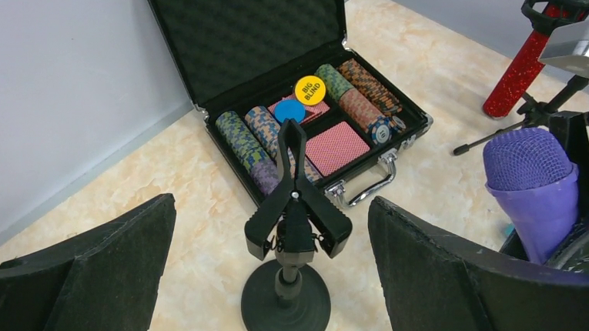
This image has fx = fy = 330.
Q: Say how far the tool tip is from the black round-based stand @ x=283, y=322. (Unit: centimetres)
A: 29.4
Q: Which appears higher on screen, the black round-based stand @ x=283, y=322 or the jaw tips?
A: The jaw tips
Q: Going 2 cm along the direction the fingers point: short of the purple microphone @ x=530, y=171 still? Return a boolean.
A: True
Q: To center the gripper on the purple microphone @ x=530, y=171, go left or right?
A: right
